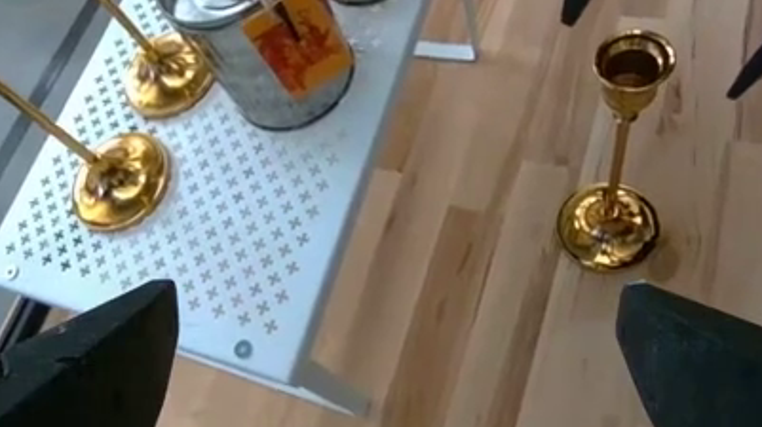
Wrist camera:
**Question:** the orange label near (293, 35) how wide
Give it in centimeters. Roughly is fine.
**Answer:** About 4 cm, judging by the image.

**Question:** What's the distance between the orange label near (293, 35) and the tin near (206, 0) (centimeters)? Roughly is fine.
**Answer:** Approximately 5 cm.

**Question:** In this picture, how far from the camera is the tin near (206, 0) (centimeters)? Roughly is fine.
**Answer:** About 29 cm from the camera.

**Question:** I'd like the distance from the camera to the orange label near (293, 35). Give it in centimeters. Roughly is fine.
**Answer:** Close to 28 cm.

